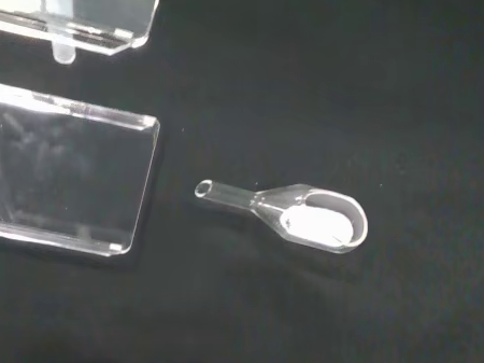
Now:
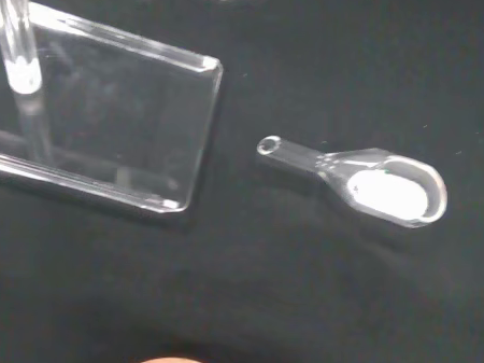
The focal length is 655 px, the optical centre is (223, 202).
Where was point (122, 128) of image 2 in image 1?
[69, 184]
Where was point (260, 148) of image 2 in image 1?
[197, 191]
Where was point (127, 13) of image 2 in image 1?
[73, 83]
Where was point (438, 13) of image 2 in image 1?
[355, 64]
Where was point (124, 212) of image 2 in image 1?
[73, 258]
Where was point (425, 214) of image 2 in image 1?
[351, 241]
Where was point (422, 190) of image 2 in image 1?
[347, 219]
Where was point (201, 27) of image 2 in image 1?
[140, 91]
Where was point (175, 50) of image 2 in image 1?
[117, 112]
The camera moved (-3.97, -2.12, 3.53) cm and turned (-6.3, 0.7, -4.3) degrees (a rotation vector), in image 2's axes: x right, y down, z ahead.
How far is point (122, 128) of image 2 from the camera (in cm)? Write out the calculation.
In image 1: (69, 184)
Lens distortion: small
Without the rotation = (69, 184) rotated by (6.3, -0.7, 4.3) degrees = (63, 99)
Disparity in x = 63 − 122 = -59 px
Pixels from centre = 63 − 223 = -160 px
Depth = (focal length × move right − pixels from centre × move ahead) ÷ disparity = (655 × (-3.97) − (-160) × 3.53) ÷ (-59) = (-2600.35 − (-564.8)) ÷ (-59) = -2035.55 ÷ (-59) = 34.5 cm
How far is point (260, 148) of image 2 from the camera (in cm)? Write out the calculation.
In image 1: (197, 191)
Lens distortion: small
Without the rotation = (197, 191) rotated by (6.3, -0.7, 4.3) degrees = (192, 116)
Disparity in x = 192 − 260 = -68 px
Pixels from centre = 192 − 223 = -31 px
Depth = (focal length × move right − pixels from centre × move ahead) ÷ disparity = (655 × (-3.97) − (-31) × 3.53) ÷ (-68) = (-2600.35 − (-109.43)) ÷ (-68) = -2490.92 ÷ (-68) = 36.6 cm
